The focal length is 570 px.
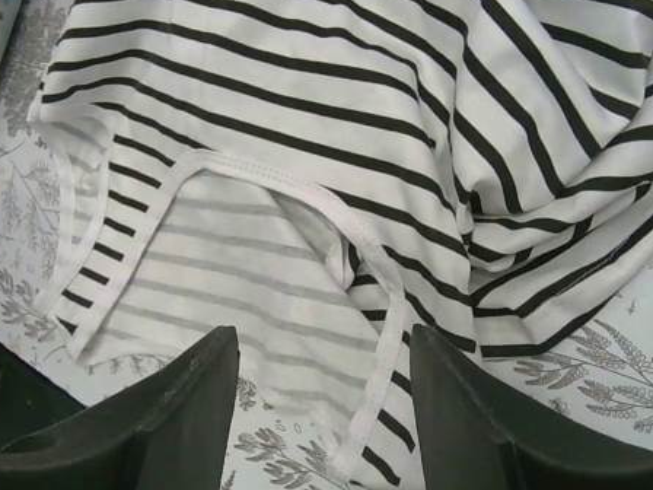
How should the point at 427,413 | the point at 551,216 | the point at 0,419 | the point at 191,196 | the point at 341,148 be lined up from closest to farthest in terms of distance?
the point at 427,413
the point at 551,216
the point at 341,148
the point at 191,196
the point at 0,419

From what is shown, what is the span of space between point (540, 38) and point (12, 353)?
1.333 feet

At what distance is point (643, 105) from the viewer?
8.19 inches

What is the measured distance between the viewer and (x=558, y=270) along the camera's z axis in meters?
0.235

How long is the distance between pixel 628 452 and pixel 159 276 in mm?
317

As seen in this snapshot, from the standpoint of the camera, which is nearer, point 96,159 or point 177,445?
point 177,445

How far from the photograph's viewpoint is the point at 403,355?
253 millimetres

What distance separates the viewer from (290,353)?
28.1 cm

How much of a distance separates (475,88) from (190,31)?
15.6cm

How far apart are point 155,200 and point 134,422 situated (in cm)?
28.3

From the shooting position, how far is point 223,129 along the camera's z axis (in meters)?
0.288

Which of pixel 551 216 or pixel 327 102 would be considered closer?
pixel 551 216

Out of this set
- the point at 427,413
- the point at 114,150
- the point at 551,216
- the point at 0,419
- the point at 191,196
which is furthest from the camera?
the point at 0,419

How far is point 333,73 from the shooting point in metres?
0.264

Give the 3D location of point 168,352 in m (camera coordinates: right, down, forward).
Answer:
(-0.095, 0.064, 0.342)

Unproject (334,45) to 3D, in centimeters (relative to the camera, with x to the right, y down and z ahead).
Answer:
(0.4, -9.1, 26.6)

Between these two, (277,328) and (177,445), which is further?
(277,328)

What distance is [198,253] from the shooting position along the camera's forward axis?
339 millimetres

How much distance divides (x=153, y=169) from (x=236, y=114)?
3.50 inches

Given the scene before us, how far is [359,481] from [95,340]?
20.8 centimetres

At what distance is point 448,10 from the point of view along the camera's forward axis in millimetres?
244

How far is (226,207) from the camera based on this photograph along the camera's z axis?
30.2 centimetres

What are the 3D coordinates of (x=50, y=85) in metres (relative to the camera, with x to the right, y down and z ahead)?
(-0.167, -0.097, 0.349)
